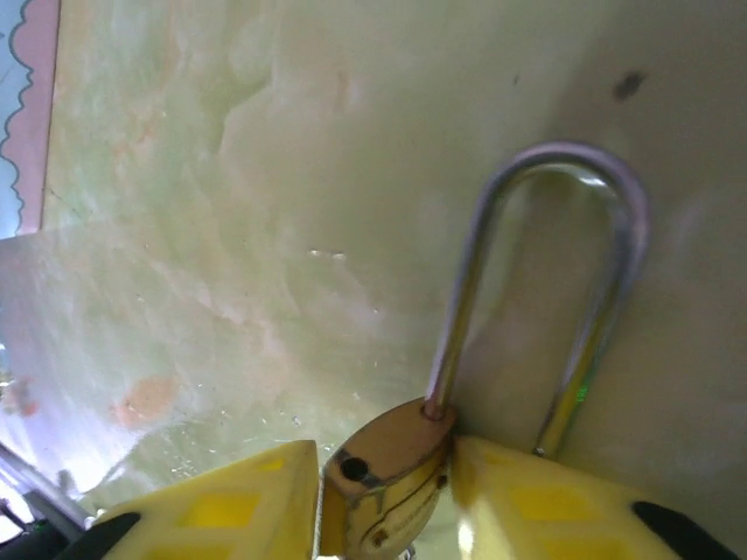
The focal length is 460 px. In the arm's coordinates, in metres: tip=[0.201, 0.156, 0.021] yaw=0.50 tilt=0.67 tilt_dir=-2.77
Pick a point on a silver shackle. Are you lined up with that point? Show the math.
Silver shackle: pixel (559, 228)
Where the gripper would land if lowered straight down: (385, 458)
Offset right in the picture ~ 0.026 m
Offset up in the picture ~ 0.050 m
Picture right, in the arm's axes = (cos(yaw), sin(yaw)) = (cos(0.50), sin(0.50)) = (0.878, 0.479)
Picture up, in the arm's axes = (-sin(yaw), cos(yaw)) = (-0.479, 0.878)
Move = offset right * picture right + offset up * picture up = 0.026 * (0.878, 0.479) + 0.050 * (-0.479, 0.878) = (-0.001, 0.056) m
New position = tip + move = (0.201, 0.156) + (-0.001, 0.056) = (0.200, 0.212) m
Distance to move = sqrt((-0.001)**2 + 0.056**2) = 0.056 m
Lined up (within 0.02 m)? 0.056 >= 0.02, so no
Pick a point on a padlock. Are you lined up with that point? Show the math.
Padlock: pixel (384, 483)
Where the gripper would land if lowered straight down: (385, 458)
Offset right in the picture ~ 0.008 m
Offset up in the picture ~ 0.007 m, ignoring height (the point only appears below the landing spot because of the viewpoint)
Picture right, in the arm's axes = (cos(yaw), sin(yaw)) = (cos(0.50), sin(0.50)) = (0.878, 0.479)
Picture up, in the arm's axes = (-sin(yaw), cos(yaw)) = (-0.479, 0.878)
Move = offset right * picture right + offset up * picture up = 0.008 * (0.878, 0.479) + 0.007 * (-0.479, 0.878) = (0.004, 0.010) m
New position = tip + move = (0.201, 0.156) + (0.004, 0.010) = (0.205, 0.166) m
Distance to move = sqrt(0.004**2 + 0.010**2) = 0.011 m
Lined up (within 0.02 m)? 0.011 < 0.02, so yes
